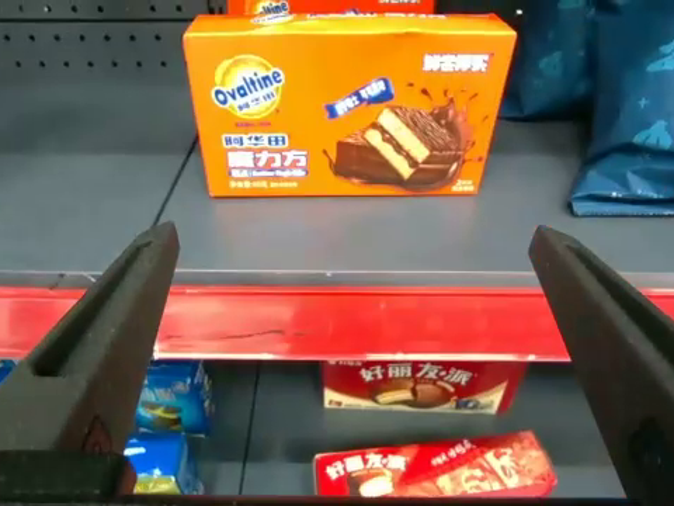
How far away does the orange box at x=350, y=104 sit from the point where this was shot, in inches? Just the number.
10.8
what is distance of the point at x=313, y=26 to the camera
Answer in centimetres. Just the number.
25.0
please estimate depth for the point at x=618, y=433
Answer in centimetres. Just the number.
8.7
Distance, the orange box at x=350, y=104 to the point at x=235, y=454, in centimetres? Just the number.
46.5
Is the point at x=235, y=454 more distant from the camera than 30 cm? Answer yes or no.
Yes
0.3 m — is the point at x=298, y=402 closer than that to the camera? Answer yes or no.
No
